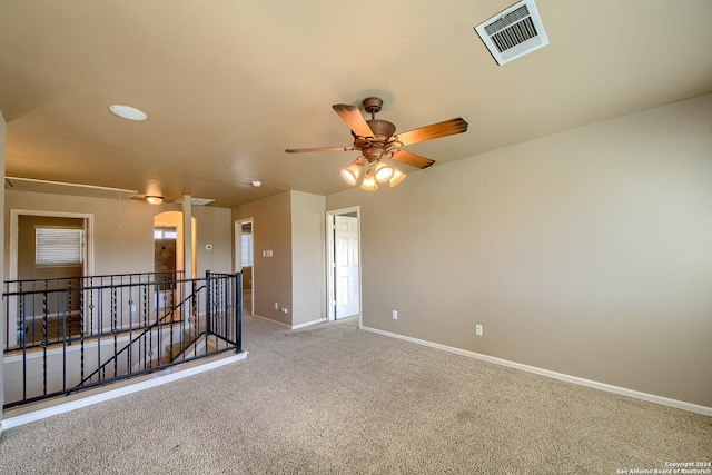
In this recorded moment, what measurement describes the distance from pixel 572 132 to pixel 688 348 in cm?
207

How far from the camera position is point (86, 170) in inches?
150

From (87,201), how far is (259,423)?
563 cm

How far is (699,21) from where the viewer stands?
151cm

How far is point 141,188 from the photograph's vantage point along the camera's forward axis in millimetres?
4859

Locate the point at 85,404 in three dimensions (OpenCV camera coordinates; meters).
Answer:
(-2.34, 1.44, 2.50)

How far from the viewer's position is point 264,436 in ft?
6.93

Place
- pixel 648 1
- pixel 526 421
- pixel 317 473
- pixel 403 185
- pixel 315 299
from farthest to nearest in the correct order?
pixel 315 299 → pixel 403 185 → pixel 526 421 → pixel 317 473 → pixel 648 1

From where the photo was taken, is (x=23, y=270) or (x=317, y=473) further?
(x=23, y=270)

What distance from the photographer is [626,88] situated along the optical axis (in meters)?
2.14

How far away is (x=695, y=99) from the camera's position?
2.30 meters

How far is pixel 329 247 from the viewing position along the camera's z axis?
5.54m

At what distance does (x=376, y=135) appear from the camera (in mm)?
2170

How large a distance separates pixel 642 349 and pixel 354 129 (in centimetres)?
309

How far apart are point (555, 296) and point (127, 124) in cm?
434

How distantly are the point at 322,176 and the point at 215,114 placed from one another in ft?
6.66

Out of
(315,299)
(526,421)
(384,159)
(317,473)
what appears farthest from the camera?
(315,299)

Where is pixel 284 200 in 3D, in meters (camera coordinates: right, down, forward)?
(-1.32, -0.67, 5.32)

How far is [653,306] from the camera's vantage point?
248 cm

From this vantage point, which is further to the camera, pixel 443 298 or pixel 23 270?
pixel 23 270

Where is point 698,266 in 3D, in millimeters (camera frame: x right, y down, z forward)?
(2725, 230, 2305)

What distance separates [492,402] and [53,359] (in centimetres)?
572

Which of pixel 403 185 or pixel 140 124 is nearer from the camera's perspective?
pixel 140 124
